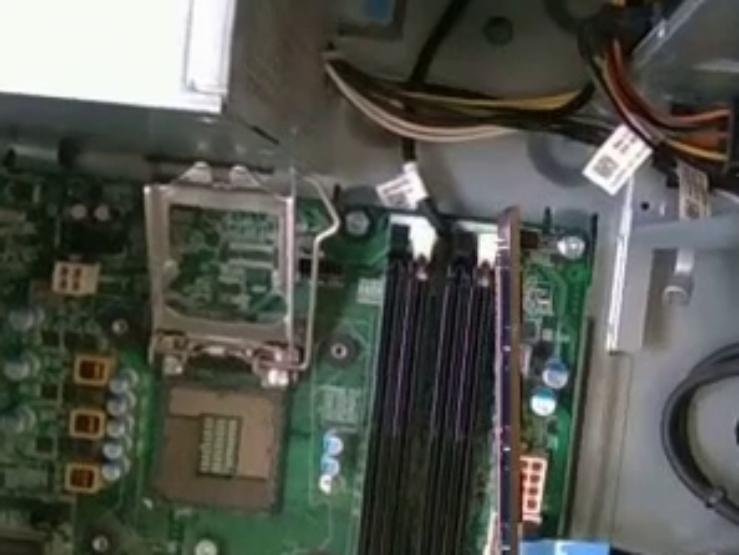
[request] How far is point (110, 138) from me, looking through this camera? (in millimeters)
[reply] 279
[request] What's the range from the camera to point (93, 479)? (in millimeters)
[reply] 332
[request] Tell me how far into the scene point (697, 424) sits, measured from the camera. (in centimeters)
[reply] 33.8
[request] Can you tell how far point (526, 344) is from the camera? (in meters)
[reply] 0.326
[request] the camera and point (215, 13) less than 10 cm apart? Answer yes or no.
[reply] No
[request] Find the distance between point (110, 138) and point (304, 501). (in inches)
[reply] 5.4
